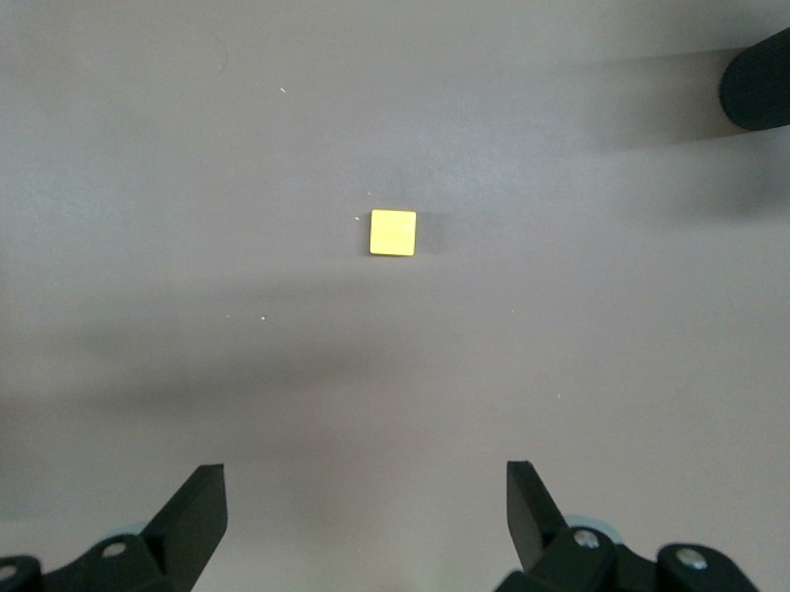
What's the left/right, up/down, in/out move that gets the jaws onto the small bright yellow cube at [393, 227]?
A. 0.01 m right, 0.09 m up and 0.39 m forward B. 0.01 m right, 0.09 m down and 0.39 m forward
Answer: A. 0.01 m right, 0.09 m up and 0.39 m forward
